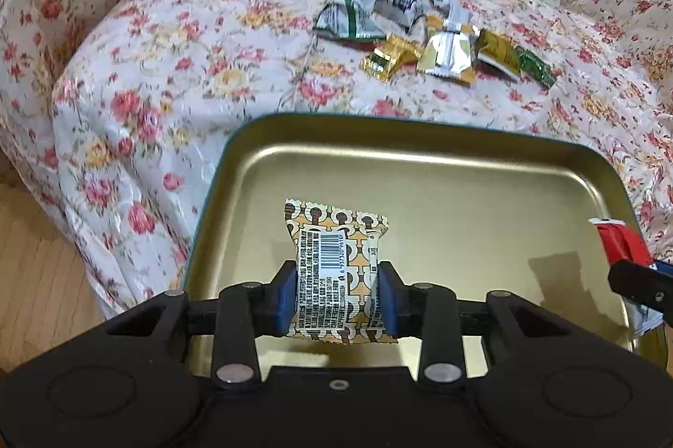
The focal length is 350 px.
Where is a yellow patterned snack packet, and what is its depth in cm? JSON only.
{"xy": [335, 240], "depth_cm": 14.9}
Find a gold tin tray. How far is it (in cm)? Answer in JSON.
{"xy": [485, 210], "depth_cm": 24.2}
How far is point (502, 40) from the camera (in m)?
0.304
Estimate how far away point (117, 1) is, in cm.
34.3
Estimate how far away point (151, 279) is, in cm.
22.9
